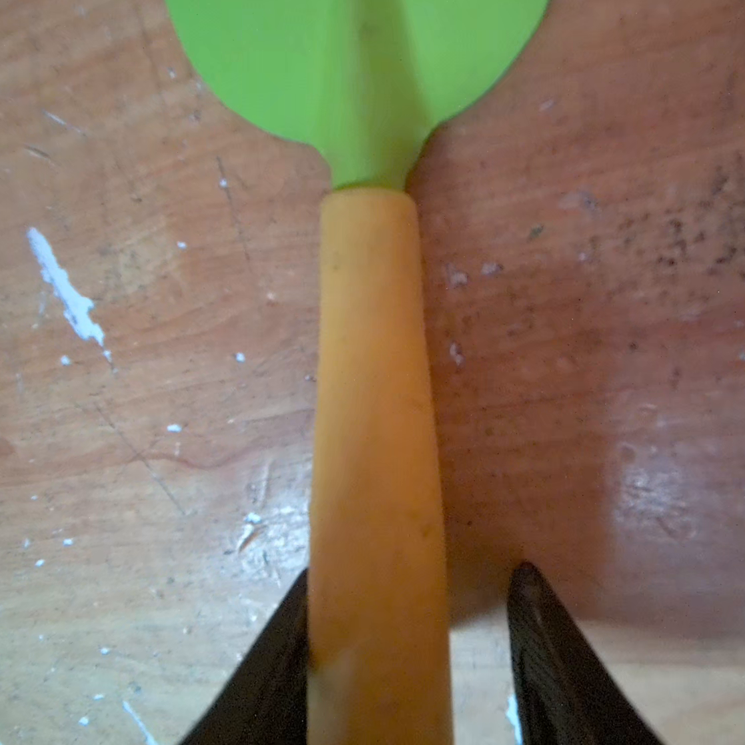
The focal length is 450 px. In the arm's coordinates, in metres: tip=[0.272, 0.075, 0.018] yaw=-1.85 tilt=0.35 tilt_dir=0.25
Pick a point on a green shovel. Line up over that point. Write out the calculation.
Green shovel: pixel (347, 43)
Going straight down, the gripper lands at: (423, 591)
Error right in the picture: about -0.014 m
Error up in the picture: about 0.101 m
Picture right, in the arm's axes = (cos(yaw), sin(yaw)) = (cos(-1.85), sin(-1.85)) = (-0.276, -0.961)
Picture up, in the arm's axes = (-sin(yaw), cos(yaw)) = (0.961, -0.276)
Move = error right * picture right + error up * picture up = -0.014 * (-0.276, -0.961) + 0.101 * (0.961, -0.276) = (0.101, -0.014) m
Target = tip + move = (0.272, 0.075) + (0.101, -0.014) = (0.373, 0.061) m
Length of the move = sqrt(0.101^2 + (-0.014)^2) = 0.102 m
Lined up to begin with (within 0.02 m)? 0.102 >= 0.02, so no
